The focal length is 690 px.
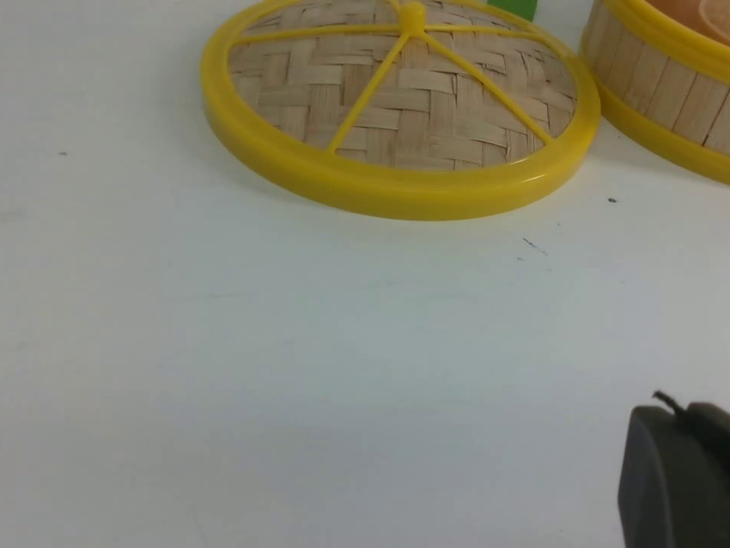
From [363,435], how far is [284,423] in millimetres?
30

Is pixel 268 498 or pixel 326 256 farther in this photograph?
pixel 326 256

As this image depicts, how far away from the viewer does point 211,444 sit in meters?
0.247

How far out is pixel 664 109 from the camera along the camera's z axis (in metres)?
0.408

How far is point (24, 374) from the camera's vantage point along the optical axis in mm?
262

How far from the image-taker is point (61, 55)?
43.4 centimetres

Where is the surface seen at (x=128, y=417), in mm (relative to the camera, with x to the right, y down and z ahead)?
(-84, 51, 252)

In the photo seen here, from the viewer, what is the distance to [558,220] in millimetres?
361

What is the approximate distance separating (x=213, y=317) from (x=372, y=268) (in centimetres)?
7.6

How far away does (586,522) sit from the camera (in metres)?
0.236

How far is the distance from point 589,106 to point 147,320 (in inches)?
11.36

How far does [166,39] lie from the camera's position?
46.2 centimetres

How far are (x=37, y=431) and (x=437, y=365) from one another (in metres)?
0.148

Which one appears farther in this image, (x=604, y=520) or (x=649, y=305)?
(x=649, y=305)

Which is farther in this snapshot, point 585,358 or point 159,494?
point 585,358

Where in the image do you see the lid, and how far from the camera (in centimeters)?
[401,115], 37.1 centimeters

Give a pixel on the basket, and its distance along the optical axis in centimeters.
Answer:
(724,129), 39.1 centimeters

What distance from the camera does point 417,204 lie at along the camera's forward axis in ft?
1.129

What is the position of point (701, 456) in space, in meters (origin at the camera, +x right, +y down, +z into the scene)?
(0.048, 0.026, 0.095)
